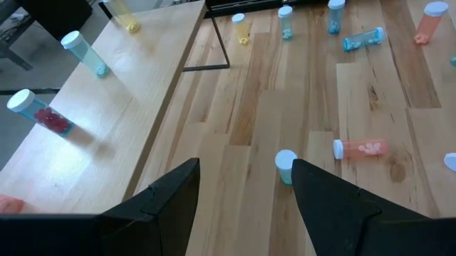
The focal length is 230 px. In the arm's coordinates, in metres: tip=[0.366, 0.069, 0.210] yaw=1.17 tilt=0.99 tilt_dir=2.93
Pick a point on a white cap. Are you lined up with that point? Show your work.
White cap: at (21, 99)
Where the gripper would land if it went straight down: (290, 245)
Offset right in the image ≈ -0.242 m
Offset up in the image ≈ 0.119 m
Image right, in the arm's axes = (cos(yaw), sin(yaw)) = (cos(1.17), sin(1.17)) = (0.390, 0.921)
Image up, in the arm's axes = (-sin(yaw), cos(yaw)) = (-0.921, 0.390)
Move = offset right × image right + offset up × image up = -0.242 × (0.390, 0.921) + 0.119 × (-0.921, 0.390) = (-0.204, -0.176) m
New position = tip + move = (0.366, 0.069) + (-0.204, -0.176) = (0.162, -0.107) m
Distance to move = √((-0.204)² + (-0.176)²) = 0.269 m
Lined up (within 0.02 m)? 0.269 ≥ 0.02, so no
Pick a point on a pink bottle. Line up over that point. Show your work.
Pink bottle: at (347, 148)
Where the gripper would land if it went straight down: (290, 245)
Offset right in the image ≈ 0.094 m
Offset up in the image ≈ 0.109 m
Image right, in the arm's axes = (cos(yaw), sin(yaw)) = (cos(1.17), sin(1.17)) = (0.390, 0.921)
Image up, in the arm's axes = (-sin(yaw), cos(yaw)) = (-0.921, 0.390)
Move = offset right × image right + offset up × image up = 0.094 × (0.390, 0.921) + 0.109 × (-0.921, 0.390) = (-0.064, 0.129) m
New position = tip + move = (0.366, 0.069) + (-0.064, 0.129) = (0.302, 0.198) m
Distance to move = √((-0.064)² + 0.129²) = 0.144 m
Already lined up (within 0.02 m)? 0.144 ≥ 0.02, so no
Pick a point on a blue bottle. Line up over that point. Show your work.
Blue bottle: at (371, 38)
Where the gripper would land if it went straight down: (290, 245)
Offset right in the image ≈ 0.194 m
Offset up in the image ≈ 0.322 m
Image right, in the arm's axes = (cos(yaw), sin(yaw)) = (cos(1.17), sin(1.17)) = (0.390, 0.921)
Image up, in the arm's axes = (-sin(yaw), cos(yaw)) = (-0.921, 0.390)
Move = offset right × image right + offset up × image up = 0.194 × (0.390, 0.921) + 0.322 × (-0.921, 0.390) = (-0.221, 0.304) m
New position = tip + move = (0.366, 0.069) + (-0.221, 0.304) = (0.145, 0.373) m
Distance to move = √((-0.221)² + 0.304²) = 0.376 m
Already lined up (within 0.02 m)? 0.376 ≥ 0.02, so no
